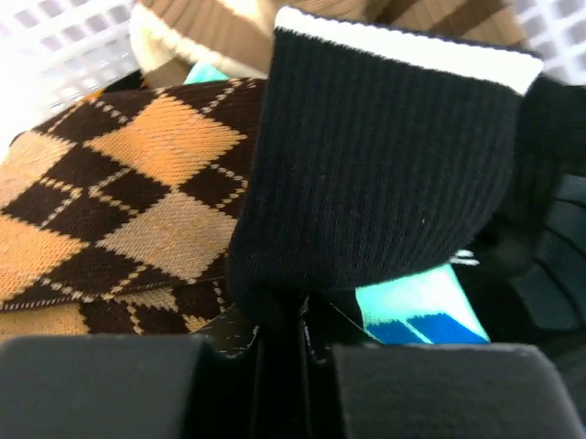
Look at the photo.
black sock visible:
Yes
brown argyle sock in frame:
Yes
